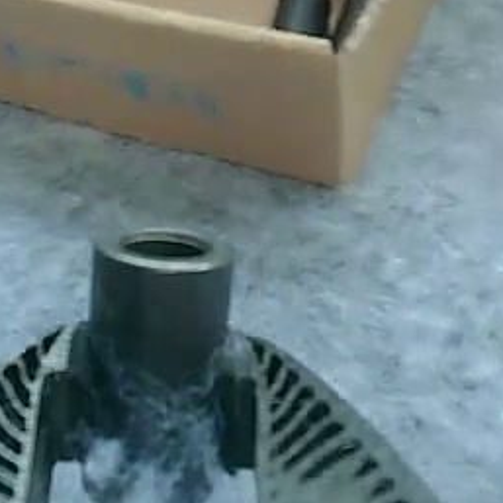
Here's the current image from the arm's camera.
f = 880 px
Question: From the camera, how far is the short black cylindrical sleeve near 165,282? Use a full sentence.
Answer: The distance between the lens and the short black cylindrical sleeve near 165,282 is 10.6 cm.

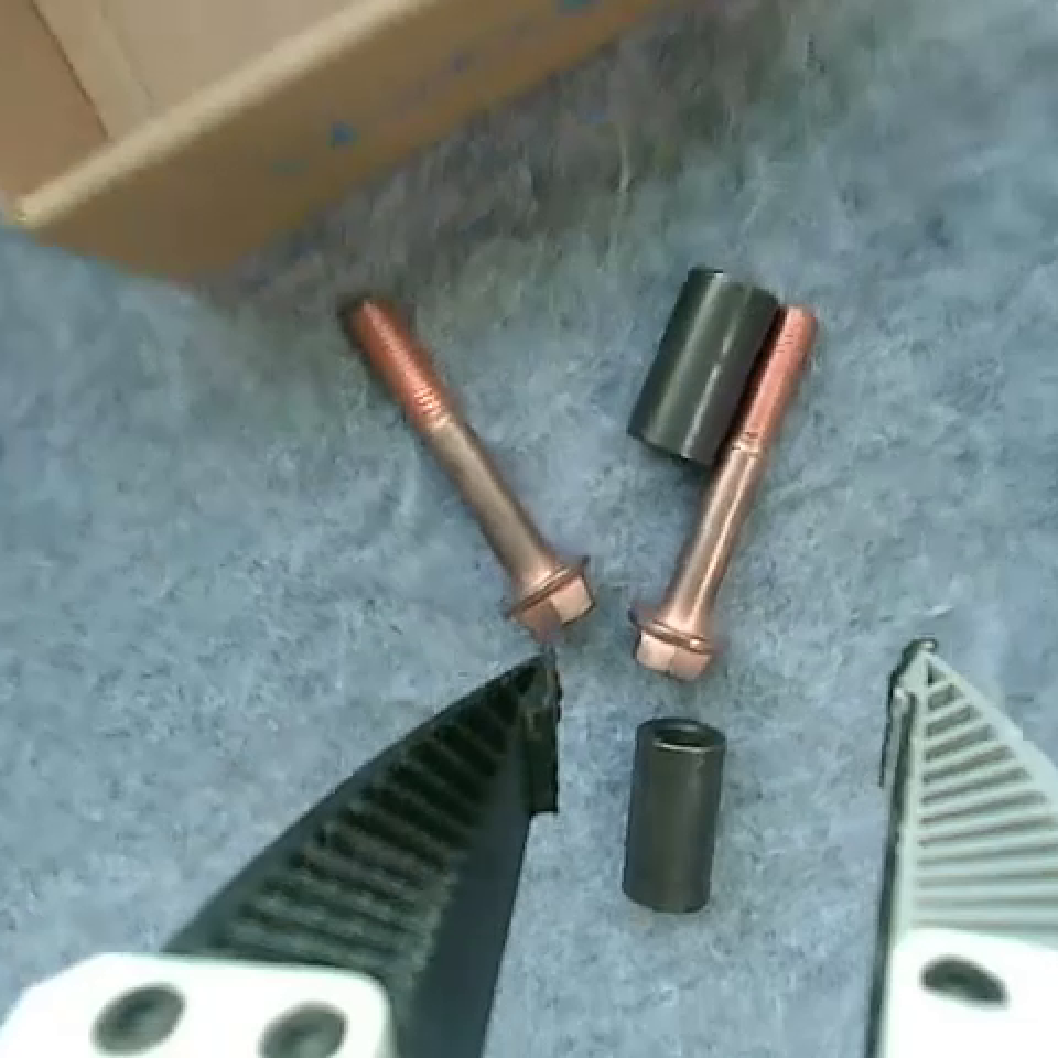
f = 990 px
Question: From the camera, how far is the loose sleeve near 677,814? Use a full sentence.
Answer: The distance between the lens and the loose sleeve near 677,814 is 18.9 cm.

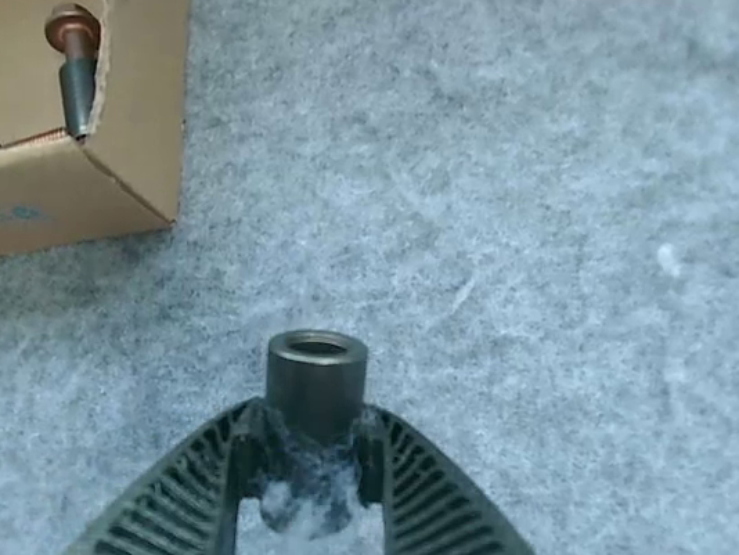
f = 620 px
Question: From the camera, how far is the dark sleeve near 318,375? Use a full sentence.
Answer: The distance between the lens and the dark sleeve near 318,375 is 10.8 cm.

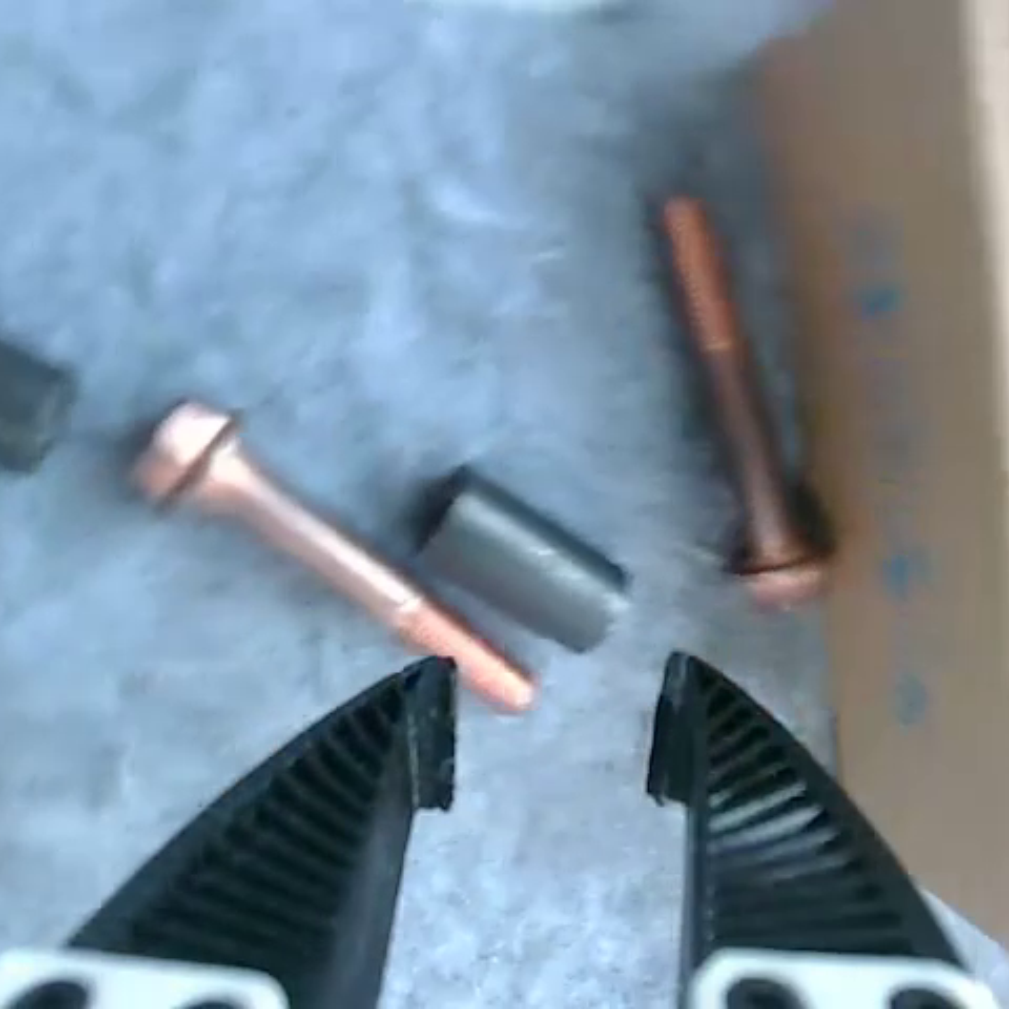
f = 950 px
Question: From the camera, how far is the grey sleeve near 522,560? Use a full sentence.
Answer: The distance between the lens and the grey sleeve near 522,560 is 14.8 cm.

